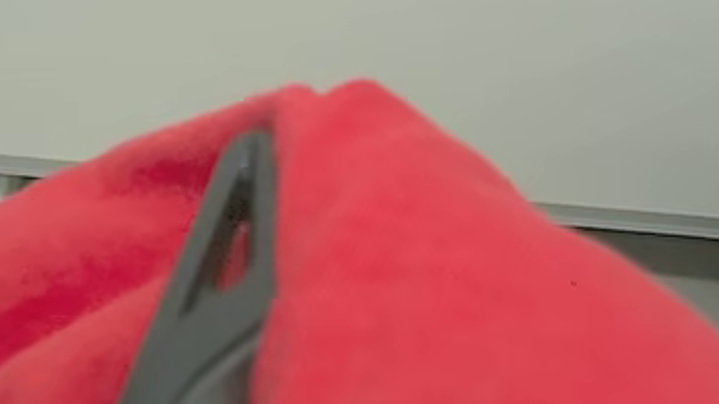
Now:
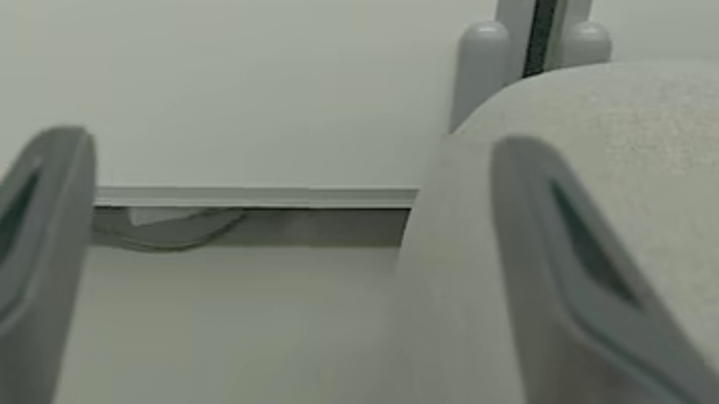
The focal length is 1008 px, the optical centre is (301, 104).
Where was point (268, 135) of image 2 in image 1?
[577, 148]
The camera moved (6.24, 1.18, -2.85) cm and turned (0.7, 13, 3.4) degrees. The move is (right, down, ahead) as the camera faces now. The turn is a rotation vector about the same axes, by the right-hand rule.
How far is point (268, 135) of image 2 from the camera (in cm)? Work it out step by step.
Match in image 1: (577, 148)
Lens distortion: small
Corrected for the turn = (577, 148) rotated by (-0.7, -13, -3.4) degrees = (344, 149)
Shift in x = 344 - 268 = 76 px
Pixels from centre = 344 - 301 = 43 px
Depth = (focal length · move right - pixels from centre · move ahead) / shift = (1008 · 6.24 - 43 · (-2.85)) / 76 = (6289.92 - (-122.55)) / 76 = 6412.47 / 76 = 84.4 cm
